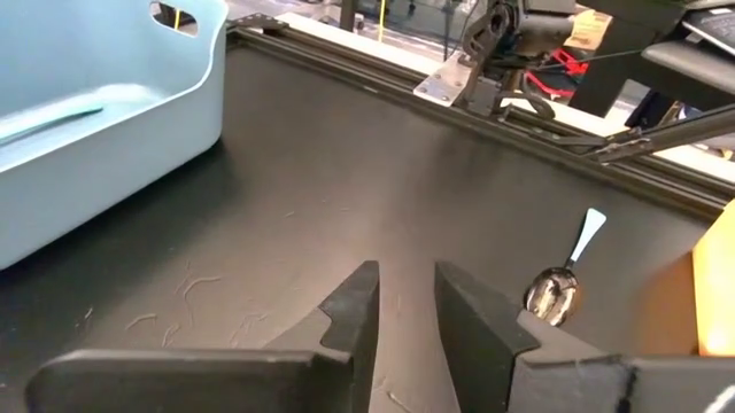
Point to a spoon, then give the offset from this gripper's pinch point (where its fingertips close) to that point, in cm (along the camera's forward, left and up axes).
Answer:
(559, 285), offset (17.6, -13.6, -3.9)

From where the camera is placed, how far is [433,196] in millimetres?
353

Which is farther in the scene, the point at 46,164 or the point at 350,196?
the point at 350,196

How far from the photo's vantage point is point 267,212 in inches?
12.04

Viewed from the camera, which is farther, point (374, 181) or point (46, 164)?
point (374, 181)

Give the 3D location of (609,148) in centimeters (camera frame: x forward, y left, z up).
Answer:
(40.2, -26.0, 6.8)

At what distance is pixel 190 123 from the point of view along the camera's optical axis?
297mm

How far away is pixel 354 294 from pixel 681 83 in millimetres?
780

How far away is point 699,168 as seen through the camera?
0.45 m

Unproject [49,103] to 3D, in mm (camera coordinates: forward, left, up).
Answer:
(348, 303, 101)

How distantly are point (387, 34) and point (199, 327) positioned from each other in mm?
3208

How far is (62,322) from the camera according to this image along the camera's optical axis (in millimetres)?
217

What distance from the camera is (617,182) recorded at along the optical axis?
0.42m

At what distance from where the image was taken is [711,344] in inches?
10.33

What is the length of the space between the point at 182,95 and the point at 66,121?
160 mm

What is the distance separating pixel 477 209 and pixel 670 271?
17.8 centimetres

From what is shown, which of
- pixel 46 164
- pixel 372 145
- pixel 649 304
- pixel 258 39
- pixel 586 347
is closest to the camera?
pixel 586 347

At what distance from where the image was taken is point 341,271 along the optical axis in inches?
10.84
